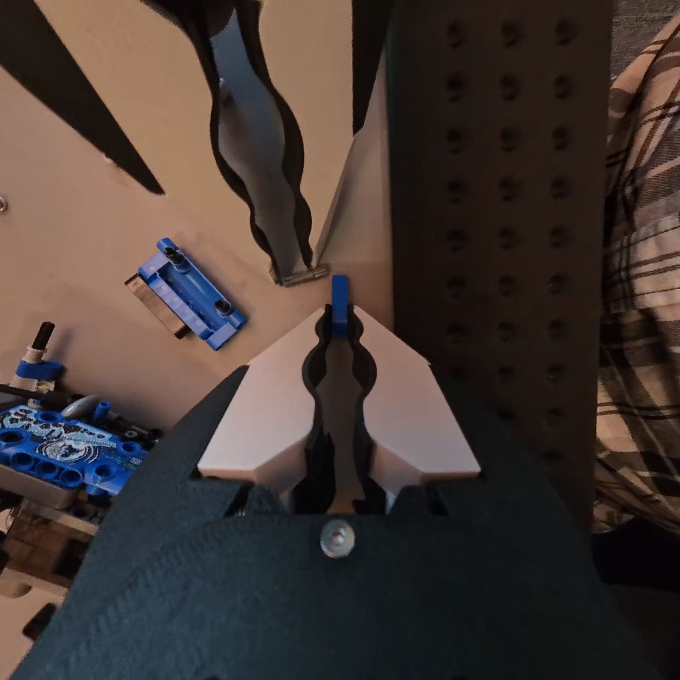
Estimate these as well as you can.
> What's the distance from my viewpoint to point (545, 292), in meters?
Roughly 0.137 meters
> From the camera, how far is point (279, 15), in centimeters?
Roughly 6.7 centimeters
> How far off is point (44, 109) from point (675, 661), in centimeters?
Roughly 63.2 centimeters
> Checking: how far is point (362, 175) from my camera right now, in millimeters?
Roughly 150 millimeters
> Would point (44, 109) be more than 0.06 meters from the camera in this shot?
Yes
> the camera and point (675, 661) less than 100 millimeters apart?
No
